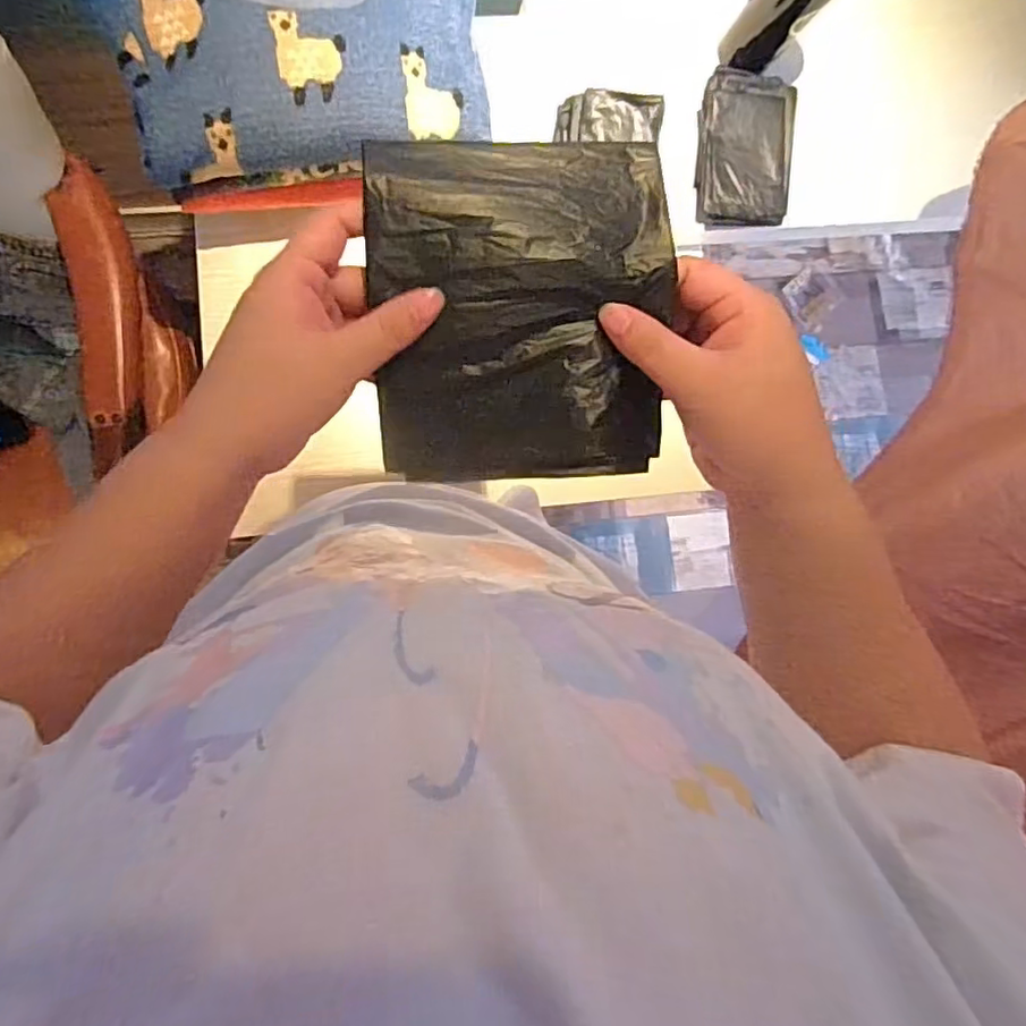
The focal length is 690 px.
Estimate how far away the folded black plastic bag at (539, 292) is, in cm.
33.6
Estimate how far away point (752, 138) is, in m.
0.778
